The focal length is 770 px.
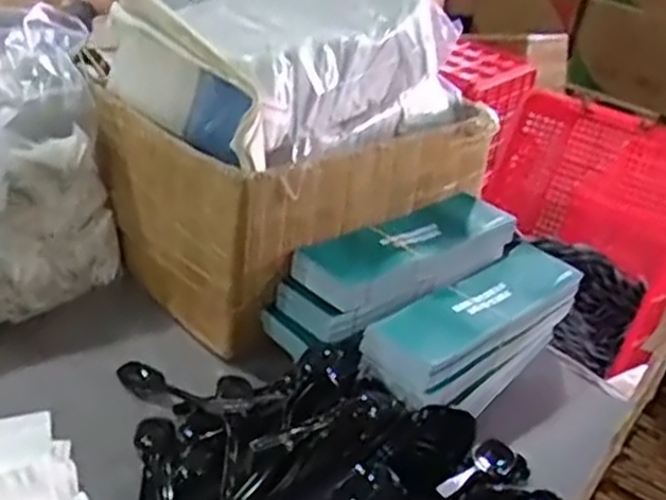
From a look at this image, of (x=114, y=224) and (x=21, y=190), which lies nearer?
(x=21, y=190)

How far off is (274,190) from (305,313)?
13.0 centimetres

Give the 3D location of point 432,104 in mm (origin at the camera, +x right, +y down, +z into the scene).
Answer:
(127, -187, 990)

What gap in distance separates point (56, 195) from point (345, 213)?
313 millimetres

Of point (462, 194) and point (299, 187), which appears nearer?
point (299, 187)

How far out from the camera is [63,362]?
0.782 m

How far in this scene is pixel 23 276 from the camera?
0.812 meters

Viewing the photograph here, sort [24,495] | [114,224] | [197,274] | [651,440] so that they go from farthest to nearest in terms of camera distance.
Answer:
[114,224] > [197,274] > [651,440] > [24,495]

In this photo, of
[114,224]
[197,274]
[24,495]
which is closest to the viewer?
[24,495]

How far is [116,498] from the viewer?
623mm

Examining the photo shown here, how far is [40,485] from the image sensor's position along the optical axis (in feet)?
1.860

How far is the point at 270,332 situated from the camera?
798 mm

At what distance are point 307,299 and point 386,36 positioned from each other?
301 millimetres

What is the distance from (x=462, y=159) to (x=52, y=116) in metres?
0.477

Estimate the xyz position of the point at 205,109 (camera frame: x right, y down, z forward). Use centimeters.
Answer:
(-12.8, -14.0, 76.7)

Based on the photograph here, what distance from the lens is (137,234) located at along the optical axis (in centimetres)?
86.7

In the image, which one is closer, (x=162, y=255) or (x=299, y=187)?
(x=299, y=187)

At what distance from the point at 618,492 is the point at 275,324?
1.162 feet

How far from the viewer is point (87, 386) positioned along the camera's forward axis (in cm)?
75.1

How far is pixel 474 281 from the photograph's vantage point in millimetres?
837

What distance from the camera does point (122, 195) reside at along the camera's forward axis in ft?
2.841

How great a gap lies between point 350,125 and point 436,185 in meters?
0.132

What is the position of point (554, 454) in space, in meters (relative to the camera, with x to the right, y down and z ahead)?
(0.197, 0.182, 0.694)
